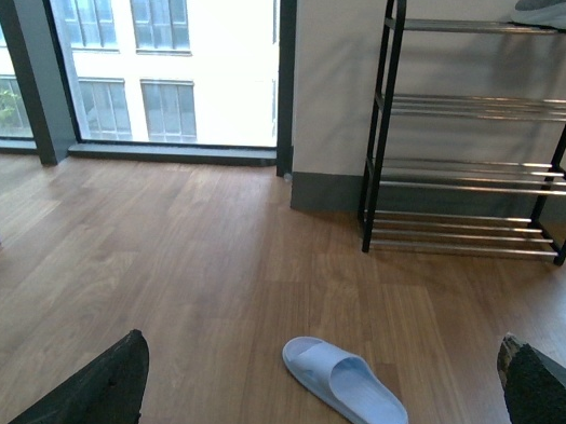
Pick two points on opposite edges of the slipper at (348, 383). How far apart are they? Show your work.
Real size ≈ 8.9 cm
Opposite edges: (331, 406), (365, 362)
Size in the image = √((365 - 331)² + (406 - 362)²) = 56 px
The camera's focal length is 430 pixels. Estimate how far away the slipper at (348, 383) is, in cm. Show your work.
Depth = focal length × real size / size in the image = 430 × 8.9 / 56 = 68.3 cm
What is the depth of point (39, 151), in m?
1.60
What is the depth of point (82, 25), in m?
1.60
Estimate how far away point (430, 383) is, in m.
0.73
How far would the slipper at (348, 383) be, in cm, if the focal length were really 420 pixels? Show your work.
Depth = focal length × real size / size in the image = 420 × 8.9 / 56 = 66.8 cm
